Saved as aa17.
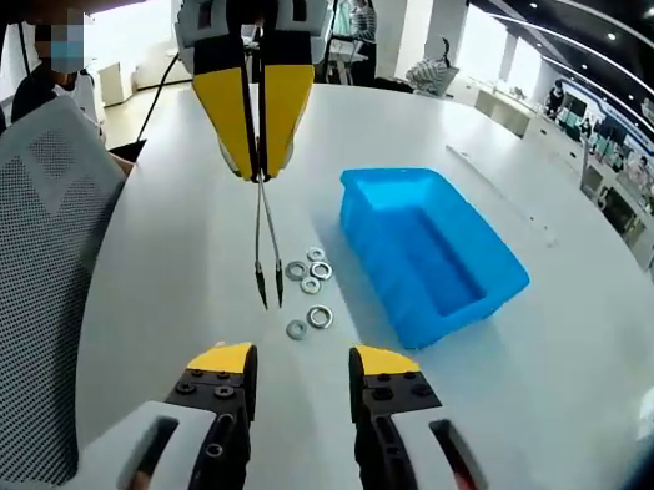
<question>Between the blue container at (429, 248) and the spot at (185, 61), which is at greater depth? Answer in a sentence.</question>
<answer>Between the blue container at (429, 248) and the spot at (185, 61), the object deeper in the scene is the blue container at (429, 248).</answer>
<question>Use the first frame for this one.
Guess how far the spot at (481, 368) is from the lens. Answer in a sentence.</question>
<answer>Relative to the camera, the spot at (481, 368) sits at a depth of 17.2 cm.</answer>
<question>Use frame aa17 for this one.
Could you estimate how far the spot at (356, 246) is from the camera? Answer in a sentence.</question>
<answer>From the lens, the spot at (356, 246) is about 23.8 cm away.</answer>
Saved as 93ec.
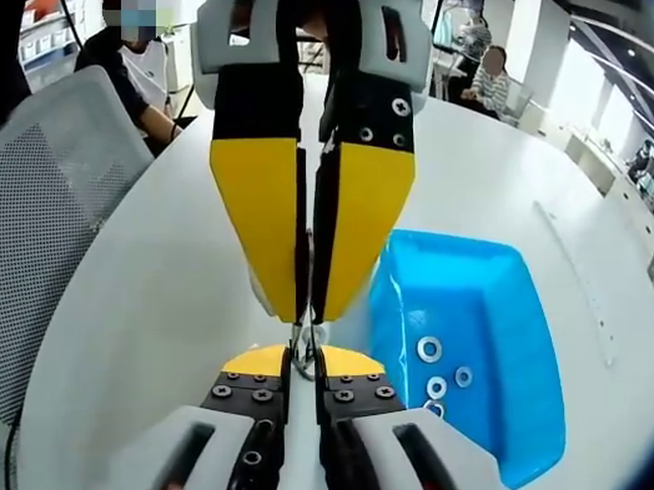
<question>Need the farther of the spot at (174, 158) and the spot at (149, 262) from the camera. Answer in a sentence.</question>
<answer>When the spot at (174, 158) and the spot at (149, 262) are compared by camera distance, the farther is the spot at (174, 158).</answer>
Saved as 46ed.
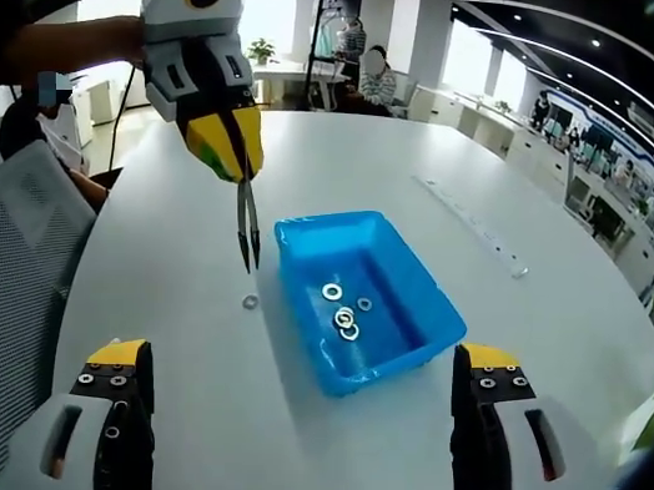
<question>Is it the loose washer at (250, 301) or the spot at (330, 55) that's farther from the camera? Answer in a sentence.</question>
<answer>When the loose washer at (250, 301) and the spot at (330, 55) are compared by camera distance, the farther is the spot at (330, 55).</answer>
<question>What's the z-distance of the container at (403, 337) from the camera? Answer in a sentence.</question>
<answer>In this image, the depth of the container at (403, 337) is roughly 23.3 cm.</answer>
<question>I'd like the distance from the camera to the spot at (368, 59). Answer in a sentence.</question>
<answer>The camera is separated from the spot at (368, 59) by 181.5 cm.</answer>
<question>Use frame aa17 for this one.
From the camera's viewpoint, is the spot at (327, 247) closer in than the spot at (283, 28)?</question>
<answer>no</answer>
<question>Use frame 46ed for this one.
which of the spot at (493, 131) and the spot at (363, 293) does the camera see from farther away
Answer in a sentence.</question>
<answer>Comparing how far the spot at (493, 131) and the spot at (363, 293) are from the camera, the farther is the spot at (493, 131).</answer>
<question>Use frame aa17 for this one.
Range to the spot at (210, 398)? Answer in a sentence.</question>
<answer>The range from the camera to the spot at (210, 398) is 6.3 cm.</answer>
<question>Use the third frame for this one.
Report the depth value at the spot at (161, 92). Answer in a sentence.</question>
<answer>The spot at (161, 92) appears at a camera distance of 12.3 cm.</answer>
